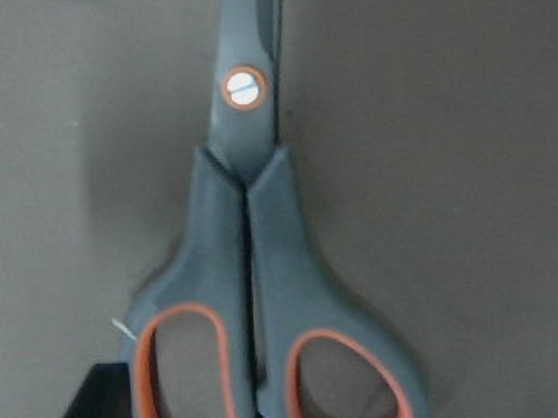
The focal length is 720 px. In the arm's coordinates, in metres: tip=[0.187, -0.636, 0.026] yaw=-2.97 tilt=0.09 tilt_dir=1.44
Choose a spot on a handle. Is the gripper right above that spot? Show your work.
Handle: pixel (302, 306)
Where the gripper would land: (340, 321)
Error right in the image ≈ -0.009 m
Error up in the image ≈ 0.005 m
Image right, in the arm's axes = (cos(yaw), sin(yaw)) = (cos(-2.97), sin(-2.97)) = (-0.985, -0.171)
Image up, in the arm's axes = (-sin(yaw), cos(yaw)) = (0.171, -0.985)
Move = error right × image right + error up × image up = -0.009 × (-0.985, -0.171) + 0.005 × (0.171, -0.985) = (0.010, -0.003) m
Goal = tip + move = (0.187, -0.636) + (0.010, -0.003) = (0.197, -0.639) m
Length of the move = √(0.010² + (-0.003)²) = 0.010 m
Lined up (within 0.02 m)? 0.010 < 0.02, so yes
